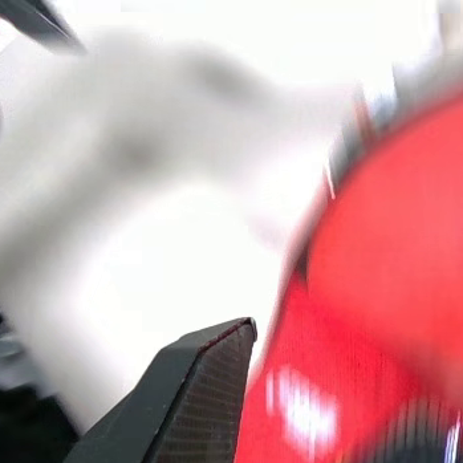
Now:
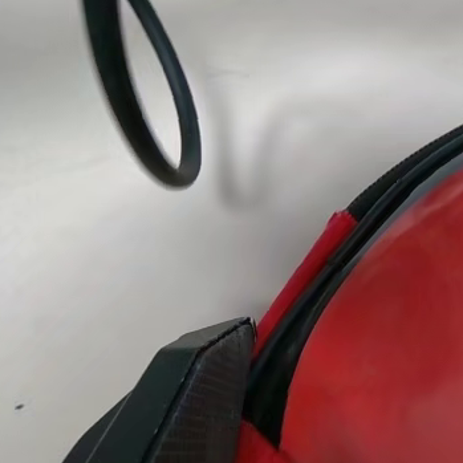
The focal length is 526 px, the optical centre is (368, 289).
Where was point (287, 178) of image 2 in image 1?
[288, 206]
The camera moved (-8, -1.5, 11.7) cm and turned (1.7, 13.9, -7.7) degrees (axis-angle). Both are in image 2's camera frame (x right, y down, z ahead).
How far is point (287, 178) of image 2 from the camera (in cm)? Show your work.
In image 1: (288, 206)
Lens distortion: small
Corrected for the turn = (288, 206) rotated by (-1.7, -13.9, 7.7) degrees = (163, 197)
Parallax in x = 163 − 287 = -124 px
Pixels from centre = 163 − 368 = -205 px
Depth = (focal length × move right − pixels from centre × move ahead) / parallax = (526 × (-8) − (-205) × 11.7) / (-124) = (-4208 − (-2398.5)) / (-124) = -1809.5 / (-124) = 14.6 cm
